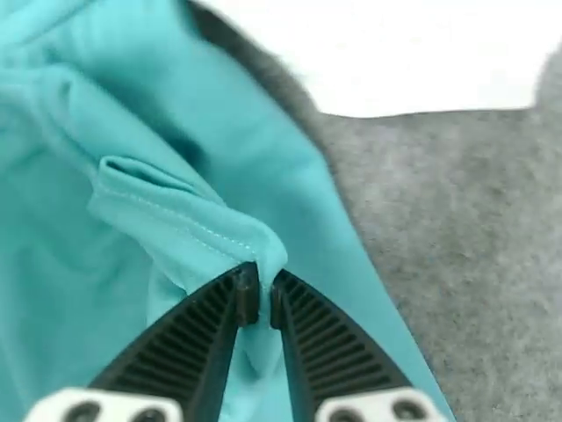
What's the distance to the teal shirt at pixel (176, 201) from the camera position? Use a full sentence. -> From the look of it, the teal shirt at pixel (176, 201) is 13.6 centimetres from the camera.
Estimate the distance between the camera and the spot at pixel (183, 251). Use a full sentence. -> Relative to the camera, the spot at pixel (183, 251) sits at a depth of 14.2 centimetres.
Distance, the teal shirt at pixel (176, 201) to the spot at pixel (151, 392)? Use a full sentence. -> The straight-line distance between the teal shirt at pixel (176, 201) and the spot at pixel (151, 392) is 7.1 centimetres.
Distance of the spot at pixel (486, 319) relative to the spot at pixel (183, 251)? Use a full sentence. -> distance from the spot at pixel (183, 251) to the spot at pixel (486, 319) is roughly 14.1 centimetres
